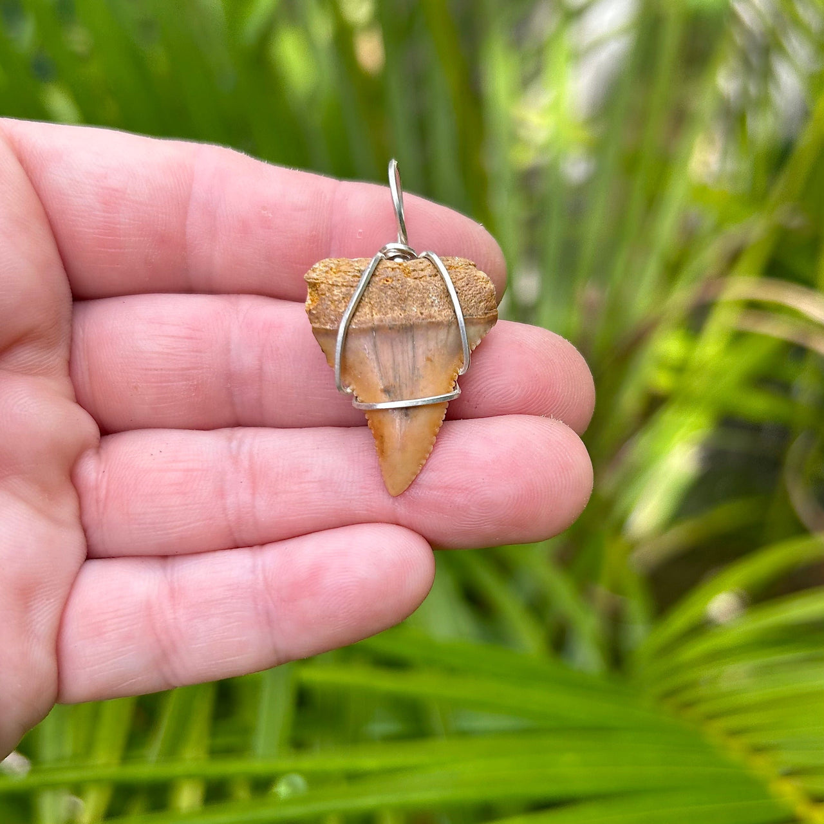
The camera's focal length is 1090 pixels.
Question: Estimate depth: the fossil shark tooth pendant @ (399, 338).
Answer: 16.0 cm.

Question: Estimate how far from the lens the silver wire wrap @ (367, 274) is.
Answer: 15.9 cm.

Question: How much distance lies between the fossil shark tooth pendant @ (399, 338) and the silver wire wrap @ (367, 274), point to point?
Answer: 1.0 cm.

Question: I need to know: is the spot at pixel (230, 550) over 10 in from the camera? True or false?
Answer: False.

